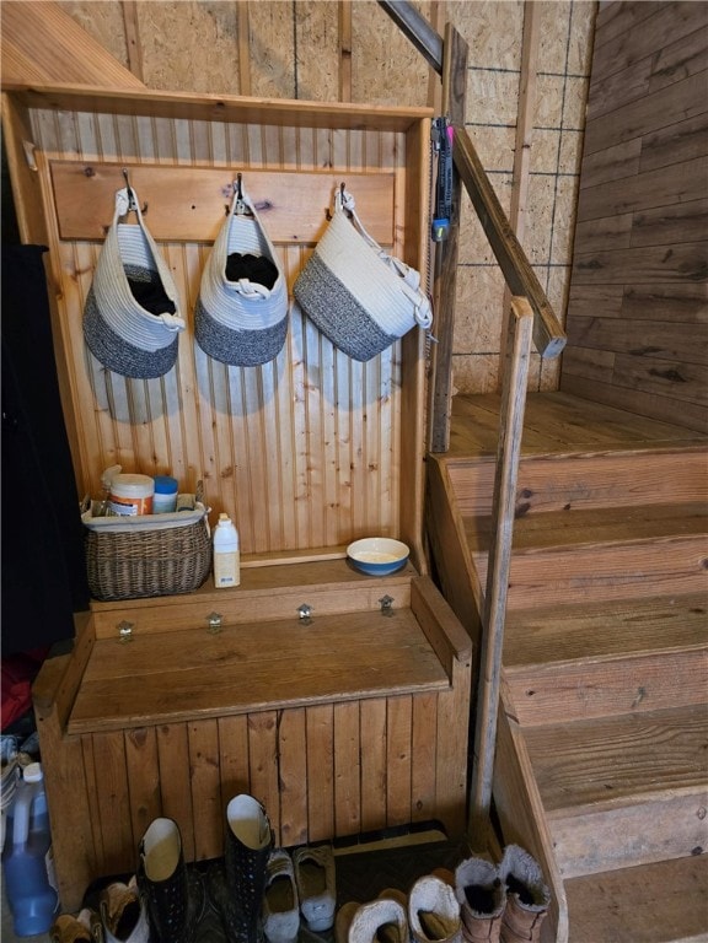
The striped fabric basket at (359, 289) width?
26 centimetres

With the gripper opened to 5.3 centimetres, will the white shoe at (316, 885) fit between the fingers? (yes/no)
no

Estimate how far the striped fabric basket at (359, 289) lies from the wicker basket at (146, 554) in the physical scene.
84 centimetres

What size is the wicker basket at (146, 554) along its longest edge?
31 centimetres

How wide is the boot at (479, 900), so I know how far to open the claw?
10 centimetres

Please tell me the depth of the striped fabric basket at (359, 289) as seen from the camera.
185 centimetres

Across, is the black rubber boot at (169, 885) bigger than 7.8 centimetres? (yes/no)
yes

